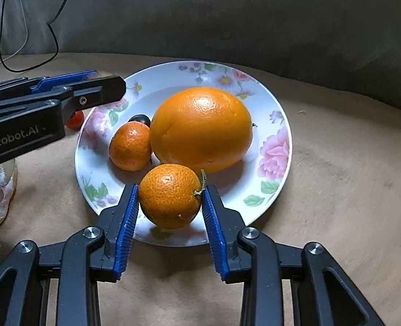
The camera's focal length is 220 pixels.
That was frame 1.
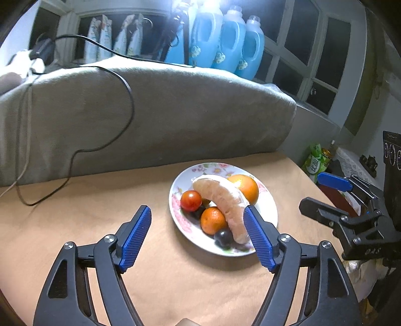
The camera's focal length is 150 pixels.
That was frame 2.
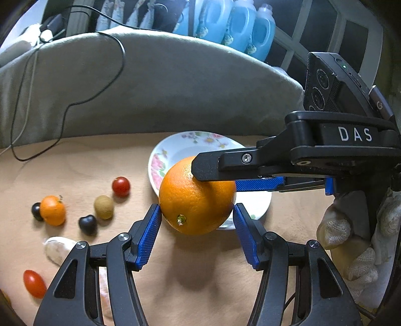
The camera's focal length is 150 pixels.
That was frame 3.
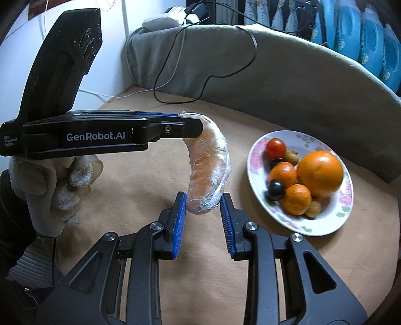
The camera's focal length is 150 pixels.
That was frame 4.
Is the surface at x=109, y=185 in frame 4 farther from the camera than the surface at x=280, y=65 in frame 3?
no
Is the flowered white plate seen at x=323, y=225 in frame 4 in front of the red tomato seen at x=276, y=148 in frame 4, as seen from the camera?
yes
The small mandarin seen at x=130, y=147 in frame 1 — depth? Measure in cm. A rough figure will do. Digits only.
16
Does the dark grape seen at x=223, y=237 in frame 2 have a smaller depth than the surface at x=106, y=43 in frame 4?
yes
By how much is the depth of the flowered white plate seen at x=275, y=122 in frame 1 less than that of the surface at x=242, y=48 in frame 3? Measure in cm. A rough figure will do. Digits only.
23
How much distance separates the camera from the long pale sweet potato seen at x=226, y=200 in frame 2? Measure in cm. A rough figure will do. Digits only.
19
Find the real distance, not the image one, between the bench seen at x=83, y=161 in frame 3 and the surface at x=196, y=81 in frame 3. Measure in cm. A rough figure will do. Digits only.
23
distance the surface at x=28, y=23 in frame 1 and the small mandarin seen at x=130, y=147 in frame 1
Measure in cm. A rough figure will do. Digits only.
34
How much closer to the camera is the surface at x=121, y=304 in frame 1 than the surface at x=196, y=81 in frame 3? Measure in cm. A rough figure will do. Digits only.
11
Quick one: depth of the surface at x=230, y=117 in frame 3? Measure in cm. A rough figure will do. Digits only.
32
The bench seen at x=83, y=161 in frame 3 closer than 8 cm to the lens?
no
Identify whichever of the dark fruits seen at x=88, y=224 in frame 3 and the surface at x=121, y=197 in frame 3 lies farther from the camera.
surface at x=121, y=197 in frame 3
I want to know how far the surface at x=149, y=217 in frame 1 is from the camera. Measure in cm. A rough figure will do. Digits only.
11
